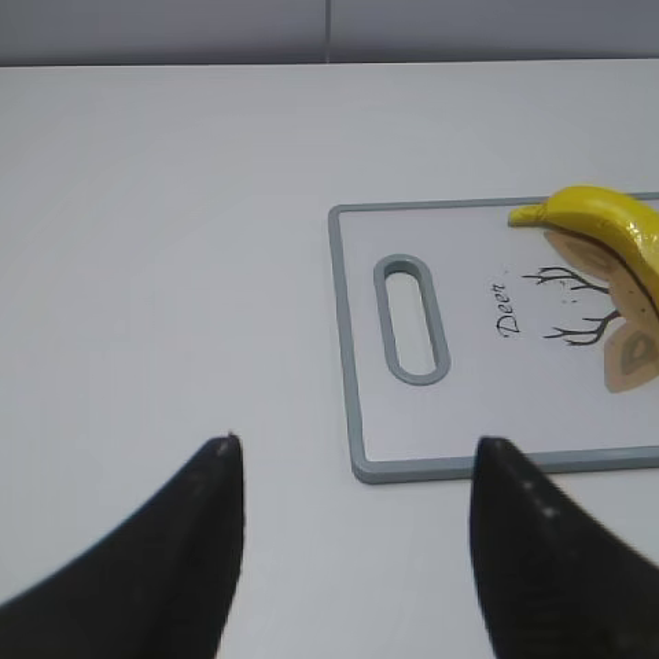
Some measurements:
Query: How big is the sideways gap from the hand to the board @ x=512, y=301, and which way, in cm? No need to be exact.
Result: 11cm to the right
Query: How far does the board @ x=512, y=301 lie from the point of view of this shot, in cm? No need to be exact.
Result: 46cm
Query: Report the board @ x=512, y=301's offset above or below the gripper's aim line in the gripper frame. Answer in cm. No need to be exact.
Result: 8cm down
